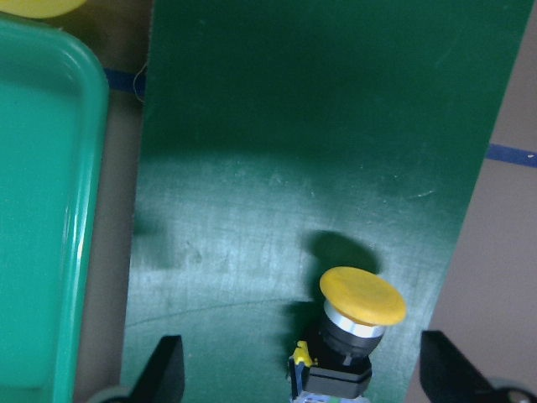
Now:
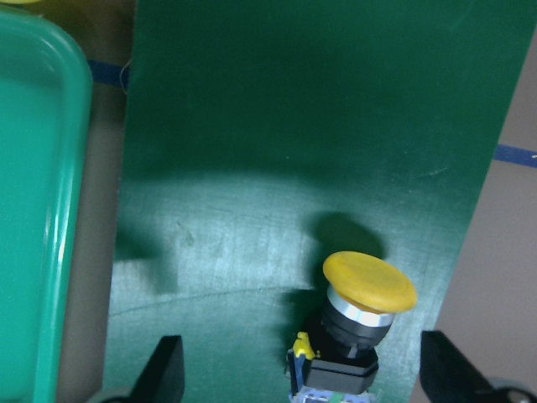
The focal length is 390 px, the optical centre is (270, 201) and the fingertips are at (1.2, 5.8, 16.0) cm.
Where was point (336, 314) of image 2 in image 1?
[332, 326]
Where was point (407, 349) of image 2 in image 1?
[400, 356]
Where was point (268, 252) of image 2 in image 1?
[270, 267]
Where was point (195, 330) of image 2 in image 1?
[203, 339]
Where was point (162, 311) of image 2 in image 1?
[173, 321]
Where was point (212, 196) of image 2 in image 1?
[218, 217]
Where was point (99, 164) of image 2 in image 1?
[114, 164]
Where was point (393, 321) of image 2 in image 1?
[385, 331]
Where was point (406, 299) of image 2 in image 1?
[396, 312]
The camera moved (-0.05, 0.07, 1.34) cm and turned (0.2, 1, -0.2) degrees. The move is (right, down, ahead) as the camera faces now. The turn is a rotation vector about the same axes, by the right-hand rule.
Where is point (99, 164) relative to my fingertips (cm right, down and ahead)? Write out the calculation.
Match in image 1: (114, 164)
Lens distortion: small
Corrected for the turn = (114, 164) rotated by (-0.2, -1, 0.2) degrees = (106, 165)
Parallax in x = 106 - 99 = 7 px, too small to triangulate
Estimated depth ≈ 21.2 cm
Right of the camera = (x - centre x) · depth / focal length = (99 - 270) · 21.2 / 390 = -9.3 cm
Down from the camera = (y - centre y) · depth / focal length = (164 - 201) · 21.2 / 390 = -2.0 cm
From the fingertips = (right, down, depth) - fingertips = (-9.3, -2.0, 21.2) - (1.2, 5.8, 16.0) = (-10.5, -7.8, 5.2) cm
Between the fingers? no
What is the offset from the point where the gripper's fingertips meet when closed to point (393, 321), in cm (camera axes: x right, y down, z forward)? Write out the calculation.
Match in image 1: (385, 331)
Lens distortion: too large to triangulate
Estimated depth ≈ 16.9 cm
Right of the camera = (x - centre x) · depth / focal length = (393 - 270) · 16.9 / 390 = 5.3 cm
Down from the camera = (y - centre y) · depth / focal length = (321 - 201) · 16.9 / 390 = 5.2 cm
From the fingertips = (right, down, depth) - fingertips = (5.3, 5.2, 16.9) - (1.2, 5.8, 16.0) = (4.1, -0.6, 0.9) cm
Between the fingers? maybe
